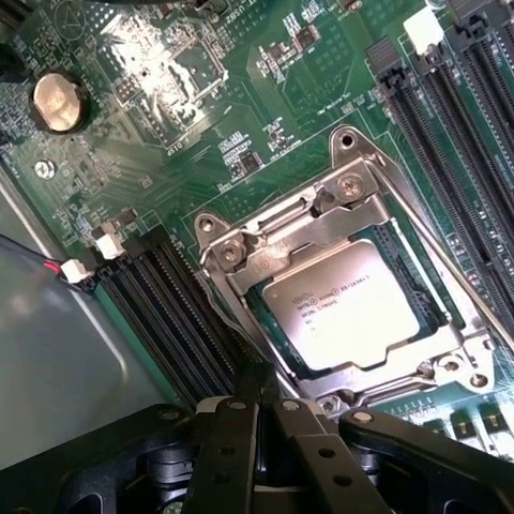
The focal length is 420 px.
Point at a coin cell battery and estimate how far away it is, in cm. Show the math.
Position in the image: (58, 103)
Edges: (46, 73), (74, 130)
Size in pixels = √((74 − 46)² + (130 − 73)²) = 64 px
Physical size ≈ 2.2 cm
Distance from the camera = focal length × physical size ÷ size in pixels = 420 × 2.2 ÷ 64 = 14.4 cm
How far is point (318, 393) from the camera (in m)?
0.161
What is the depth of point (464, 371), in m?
0.143
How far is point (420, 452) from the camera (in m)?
0.088
